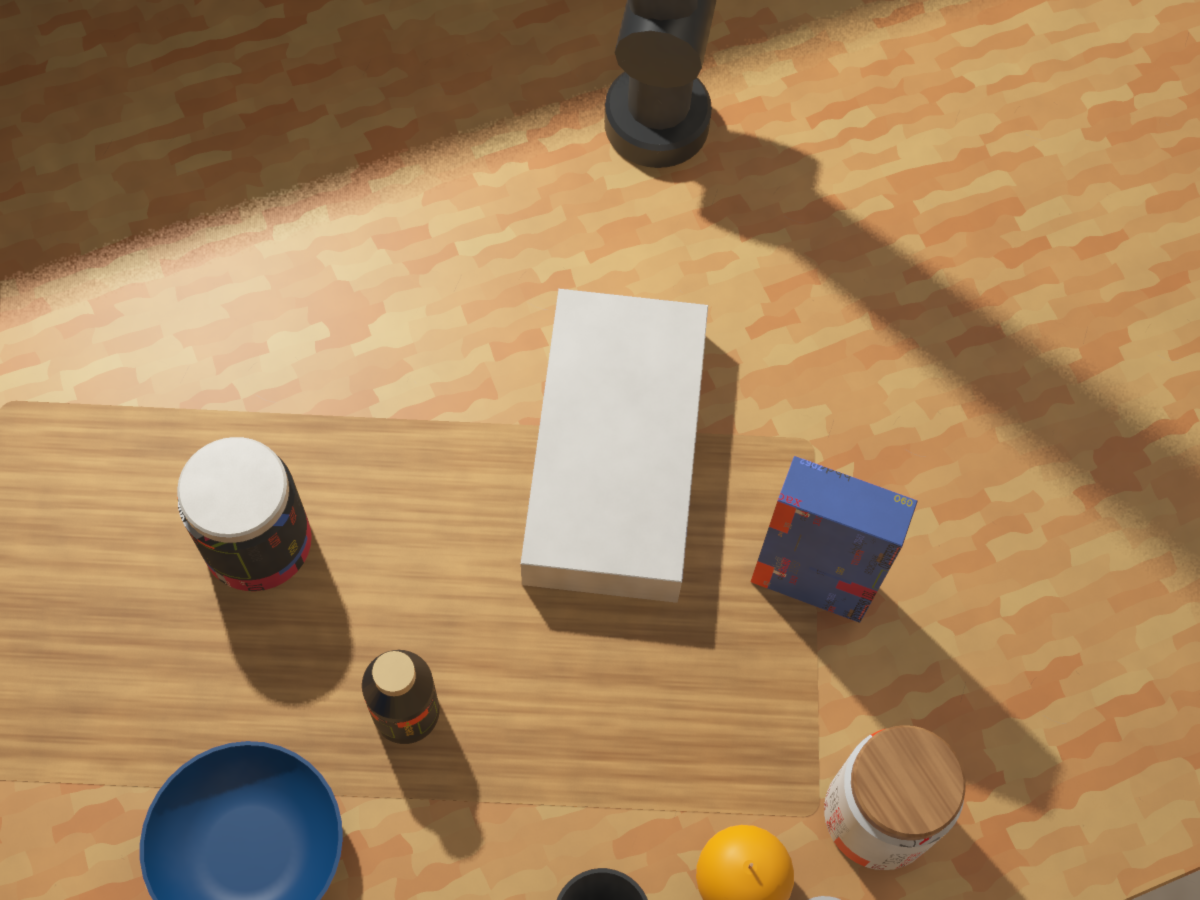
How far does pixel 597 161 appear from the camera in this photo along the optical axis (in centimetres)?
149.9

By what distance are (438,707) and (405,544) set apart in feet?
0.472

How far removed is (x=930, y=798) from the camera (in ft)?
3.776

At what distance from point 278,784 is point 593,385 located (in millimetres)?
402

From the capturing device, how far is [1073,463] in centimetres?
139.0

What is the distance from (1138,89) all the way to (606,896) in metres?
0.905

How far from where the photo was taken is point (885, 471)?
1382mm

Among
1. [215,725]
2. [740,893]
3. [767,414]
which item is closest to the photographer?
[740,893]

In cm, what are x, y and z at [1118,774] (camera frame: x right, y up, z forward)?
(40.4, -25.3, 128.3)

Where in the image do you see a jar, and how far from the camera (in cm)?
(895, 797), 115.0 cm

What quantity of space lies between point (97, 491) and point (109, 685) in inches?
6.56

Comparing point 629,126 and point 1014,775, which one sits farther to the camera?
point 629,126

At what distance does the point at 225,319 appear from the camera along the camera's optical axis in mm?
1423

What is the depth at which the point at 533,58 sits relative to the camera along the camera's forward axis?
1.543 meters

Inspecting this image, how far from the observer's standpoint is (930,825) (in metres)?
1.143

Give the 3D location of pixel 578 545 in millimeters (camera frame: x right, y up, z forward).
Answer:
(-17, -75, 1293)

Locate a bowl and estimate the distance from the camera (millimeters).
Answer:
[242,828], 1244 millimeters

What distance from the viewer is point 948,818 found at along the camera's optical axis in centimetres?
114.6
